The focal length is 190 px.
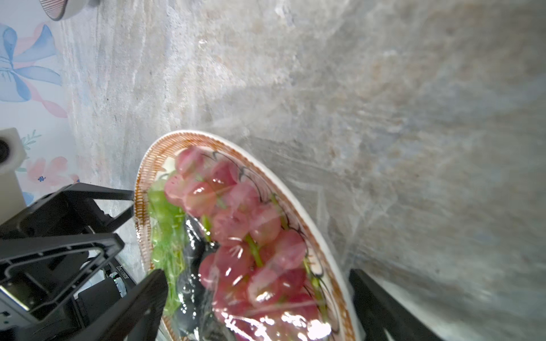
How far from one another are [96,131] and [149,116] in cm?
19.7

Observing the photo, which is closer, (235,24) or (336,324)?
(336,324)

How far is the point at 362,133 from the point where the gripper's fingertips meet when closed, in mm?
85

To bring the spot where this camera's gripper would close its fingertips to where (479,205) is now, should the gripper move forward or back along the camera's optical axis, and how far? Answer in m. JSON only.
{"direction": "back", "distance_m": 0.018}

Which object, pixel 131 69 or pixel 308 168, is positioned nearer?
pixel 308 168

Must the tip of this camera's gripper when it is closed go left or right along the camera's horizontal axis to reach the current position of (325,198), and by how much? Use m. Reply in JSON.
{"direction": "right", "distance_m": 0.037}

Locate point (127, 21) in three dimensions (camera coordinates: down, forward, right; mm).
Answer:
(-152, 208, -146)

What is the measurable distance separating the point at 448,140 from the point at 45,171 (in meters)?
0.724

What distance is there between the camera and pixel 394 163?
0.299ft

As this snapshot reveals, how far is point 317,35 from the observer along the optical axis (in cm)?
10.1

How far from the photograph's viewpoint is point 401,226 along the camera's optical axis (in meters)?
0.094

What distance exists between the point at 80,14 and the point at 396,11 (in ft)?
1.351

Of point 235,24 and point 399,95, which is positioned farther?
point 235,24

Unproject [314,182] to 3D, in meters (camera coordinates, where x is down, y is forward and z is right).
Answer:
(0.007, 0.116, 0.032)

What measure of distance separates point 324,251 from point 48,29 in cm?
67.6

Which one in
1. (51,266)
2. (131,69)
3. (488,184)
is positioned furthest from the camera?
(131,69)

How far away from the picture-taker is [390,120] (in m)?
0.089

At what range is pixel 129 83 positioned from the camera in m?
0.229

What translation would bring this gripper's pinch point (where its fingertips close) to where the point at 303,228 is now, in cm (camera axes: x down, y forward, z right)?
(-2.6, -0.9, 1.8)

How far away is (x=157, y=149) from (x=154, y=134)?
3.26 inches

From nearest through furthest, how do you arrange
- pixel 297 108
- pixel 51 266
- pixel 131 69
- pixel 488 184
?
1. pixel 488 184
2. pixel 297 108
3. pixel 51 266
4. pixel 131 69

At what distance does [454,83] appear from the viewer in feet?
0.248

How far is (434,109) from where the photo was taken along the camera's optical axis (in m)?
0.080

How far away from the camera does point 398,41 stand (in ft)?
0.272

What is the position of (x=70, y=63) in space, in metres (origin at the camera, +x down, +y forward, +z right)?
(-0.186, 0.355, -0.355)

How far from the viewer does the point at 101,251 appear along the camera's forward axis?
0.513 feet

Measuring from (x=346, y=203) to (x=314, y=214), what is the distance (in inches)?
0.81
